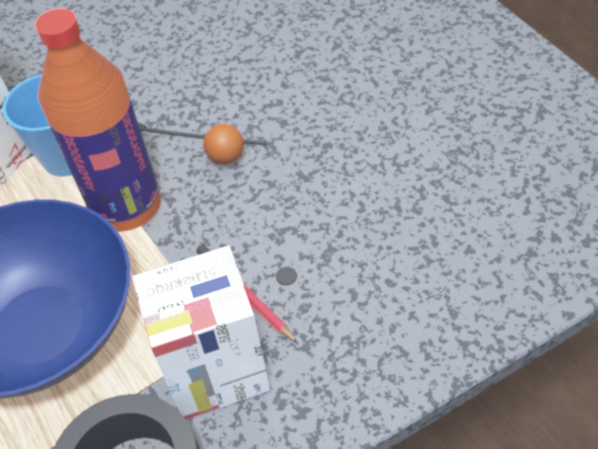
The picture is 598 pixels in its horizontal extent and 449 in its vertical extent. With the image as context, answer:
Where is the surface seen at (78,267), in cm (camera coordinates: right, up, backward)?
(-19.6, -3.8, -68.8)

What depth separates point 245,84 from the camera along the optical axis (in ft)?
2.760

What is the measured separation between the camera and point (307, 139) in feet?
2.577

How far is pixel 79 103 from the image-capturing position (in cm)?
60.2

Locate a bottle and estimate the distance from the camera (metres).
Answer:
(95,125), 0.618 metres

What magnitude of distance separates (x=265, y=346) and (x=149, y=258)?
0.467 feet

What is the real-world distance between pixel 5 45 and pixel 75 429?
20.99 inches

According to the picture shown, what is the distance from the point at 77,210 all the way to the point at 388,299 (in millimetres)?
280

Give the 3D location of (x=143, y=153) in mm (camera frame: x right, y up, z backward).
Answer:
(-138, 63, -685)

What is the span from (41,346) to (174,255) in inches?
5.46

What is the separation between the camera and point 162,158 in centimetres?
78.2

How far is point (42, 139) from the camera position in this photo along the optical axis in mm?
717

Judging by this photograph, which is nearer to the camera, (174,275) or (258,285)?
(174,275)

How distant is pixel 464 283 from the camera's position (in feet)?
2.198

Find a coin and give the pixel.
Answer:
(286, 276)

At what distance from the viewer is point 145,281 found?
21.46 inches

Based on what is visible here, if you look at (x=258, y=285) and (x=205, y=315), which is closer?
(x=205, y=315)

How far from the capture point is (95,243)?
26.65 inches
